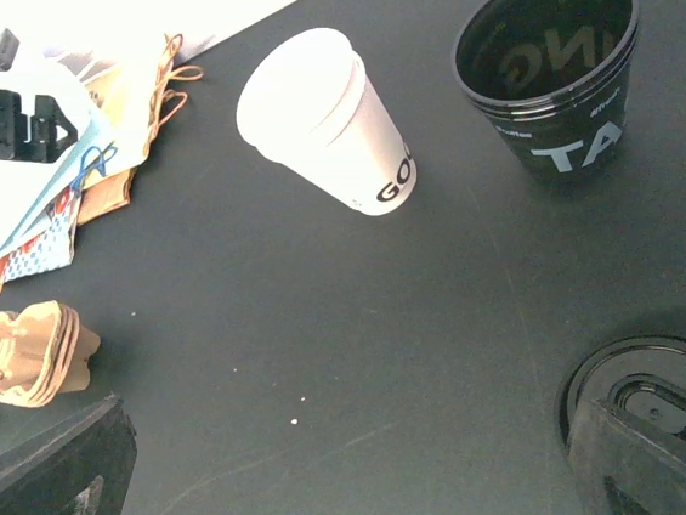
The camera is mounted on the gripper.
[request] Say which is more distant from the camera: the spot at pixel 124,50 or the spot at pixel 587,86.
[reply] For the spot at pixel 124,50 versus the spot at pixel 587,86, the deeper object is the spot at pixel 124,50.
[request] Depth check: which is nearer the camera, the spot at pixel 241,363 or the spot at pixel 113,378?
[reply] Between the spot at pixel 113,378 and the spot at pixel 241,363, the nearer to the camera turns out to be the spot at pixel 241,363.
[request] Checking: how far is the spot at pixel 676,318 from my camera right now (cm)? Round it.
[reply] From the lens, the spot at pixel 676,318 is about 25 cm away.
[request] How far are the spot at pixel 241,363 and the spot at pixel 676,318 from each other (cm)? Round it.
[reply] The distance of the spot at pixel 241,363 from the spot at pixel 676,318 is about 31 cm.
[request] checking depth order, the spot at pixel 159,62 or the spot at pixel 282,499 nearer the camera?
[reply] Between the spot at pixel 159,62 and the spot at pixel 282,499, the one closer to the camera is the spot at pixel 282,499.
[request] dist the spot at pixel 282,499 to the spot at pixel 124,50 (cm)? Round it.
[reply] Taking depth into account, the spot at pixel 282,499 and the spot at pixel 124,50 are 67 cm apart.
